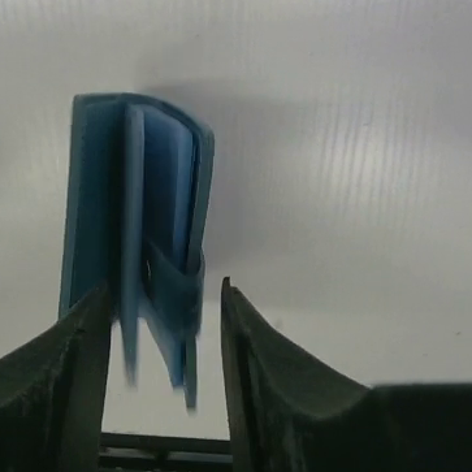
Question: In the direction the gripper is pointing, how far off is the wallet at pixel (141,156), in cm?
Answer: Approx. 5.0 centimeters.

